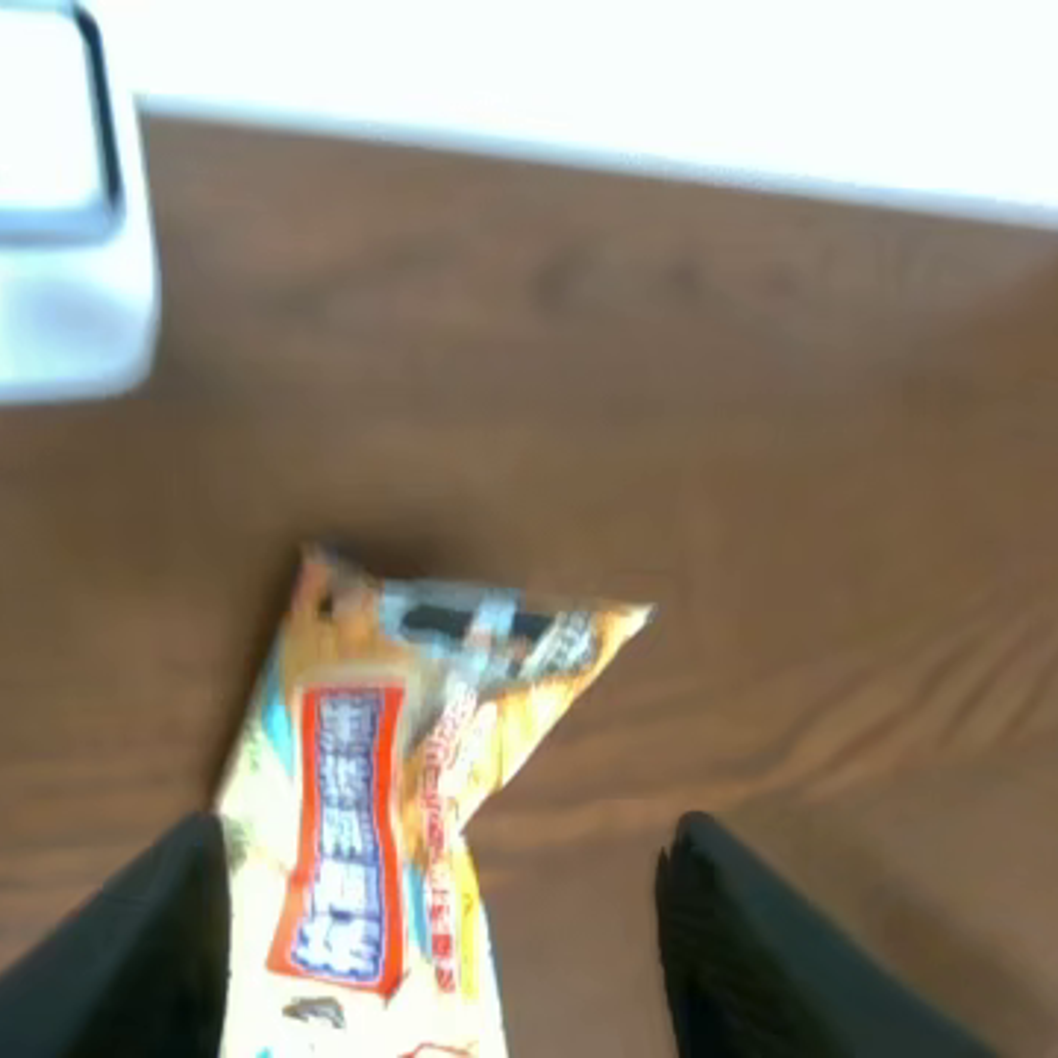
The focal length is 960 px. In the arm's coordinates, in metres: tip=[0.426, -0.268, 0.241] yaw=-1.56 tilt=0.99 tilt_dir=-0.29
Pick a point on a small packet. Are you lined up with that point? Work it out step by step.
Small packet: at (427, 674)
Where the gripper would land if lowered vertically: (100, 965)
Offset right in the image ≈ 0.070 m
Offset up in the image ≈ 0.078 m
Image right, in the arm's axes = (cos(yaw), sin(yaw)) = (cos(-1.56), sin(-1.56)) = (0.011, -1.000)
Image up, in the arm's axes = (-sin(yaw), cos(yaw)) = (1.000, 0.011)
Move = offset right × image right + offset up × image up = 0.070 × (0.011, -1.000) + 0.078 × (1.000, 0.011) = (0.079, -0.069) m
Target = tip + move = (0.426, -0.268) + (0.079, -0.069) = (0.505, -0.337) m
Length of the move = √(0.079² + (-0.069)²) = 0.105 m
Lined up (within 0.02 m)? 0.105 ≥ 0.02, so no
